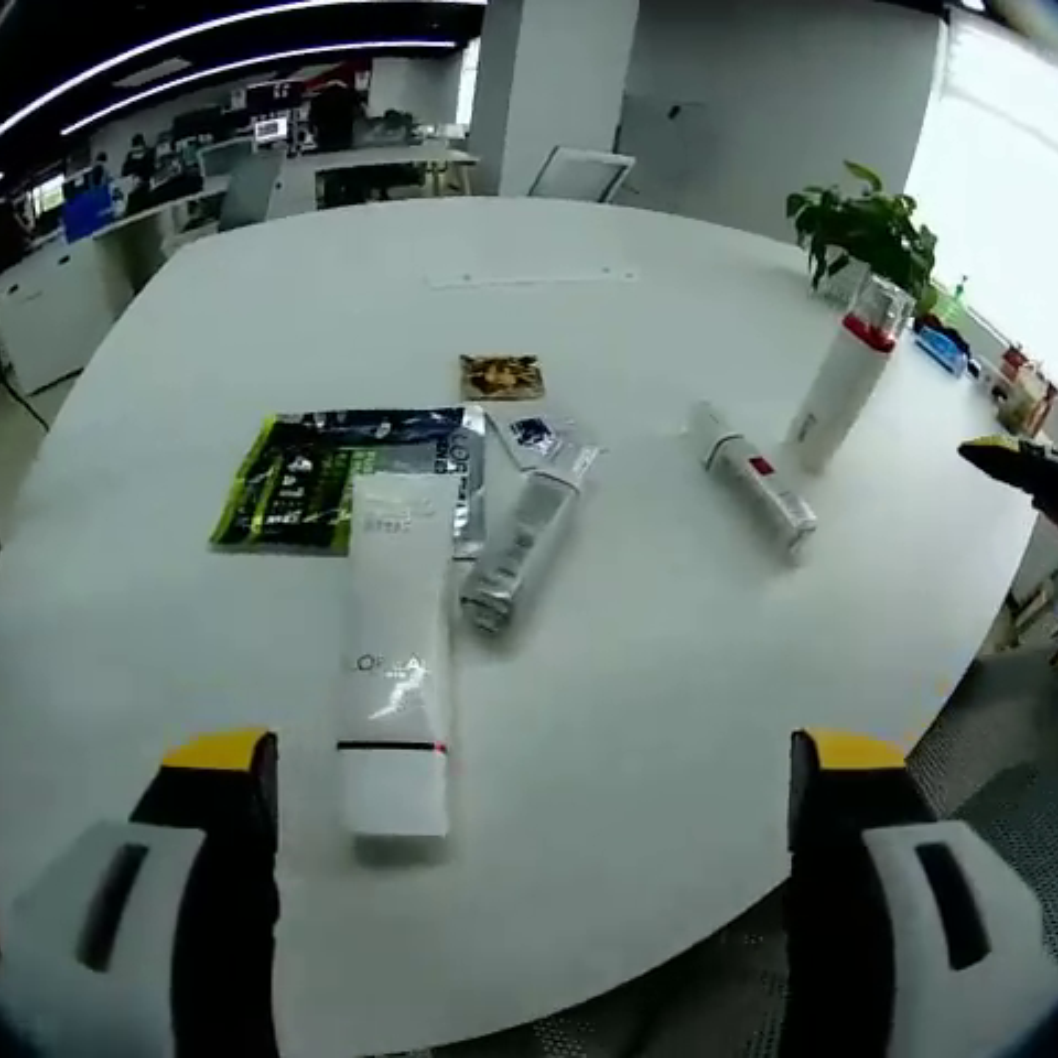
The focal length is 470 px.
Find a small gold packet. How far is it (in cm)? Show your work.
Position in the image: (503, 378)
Endpoints: (461, 378), (541, 378)
Size in the image = 541 - 461 = 80 px
Real size ≈ 6.2 cm
Depth = focal length · real size / size in the image = 470 · 6.2 / 80 = 36.4 cm
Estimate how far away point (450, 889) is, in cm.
13.8
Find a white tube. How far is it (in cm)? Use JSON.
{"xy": [395, 673], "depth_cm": 16.6}
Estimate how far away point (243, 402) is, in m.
0.31
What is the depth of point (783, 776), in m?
0.17
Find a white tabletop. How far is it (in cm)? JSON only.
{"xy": [693, 662], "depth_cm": 21.4}
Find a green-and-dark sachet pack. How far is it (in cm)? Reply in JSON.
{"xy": [340, 474], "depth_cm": 26.2}
